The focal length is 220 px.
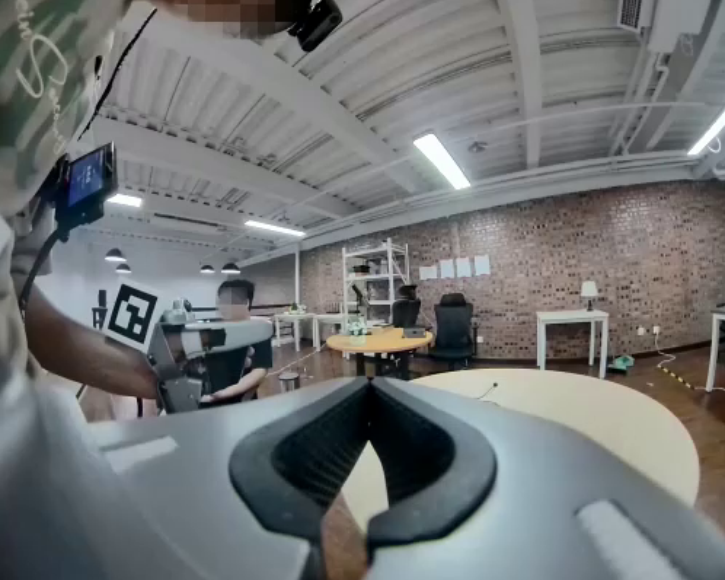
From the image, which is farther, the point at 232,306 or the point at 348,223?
the point at 348,223

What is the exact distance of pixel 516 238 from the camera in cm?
262.7

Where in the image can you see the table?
(571, 414)

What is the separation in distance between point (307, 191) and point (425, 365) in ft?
10.845

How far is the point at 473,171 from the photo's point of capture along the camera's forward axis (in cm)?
277.4

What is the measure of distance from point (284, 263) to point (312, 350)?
2427mm

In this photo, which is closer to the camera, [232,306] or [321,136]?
[232,306]

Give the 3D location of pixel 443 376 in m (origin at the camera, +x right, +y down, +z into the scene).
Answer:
(0.383, 0.422, 0.982)

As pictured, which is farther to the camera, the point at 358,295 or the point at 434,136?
the point at 358,295

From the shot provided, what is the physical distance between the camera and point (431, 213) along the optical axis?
3.334 m

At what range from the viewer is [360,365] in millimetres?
1897

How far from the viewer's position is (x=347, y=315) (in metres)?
3.802

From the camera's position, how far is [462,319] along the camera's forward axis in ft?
8.611

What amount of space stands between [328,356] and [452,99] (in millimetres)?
4122

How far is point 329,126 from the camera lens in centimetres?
163.1

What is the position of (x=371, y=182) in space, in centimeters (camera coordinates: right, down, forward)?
(14.4, -172.8, 326.5)

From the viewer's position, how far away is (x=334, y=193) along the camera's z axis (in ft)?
11.780

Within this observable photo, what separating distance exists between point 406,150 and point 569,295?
289.8 cm
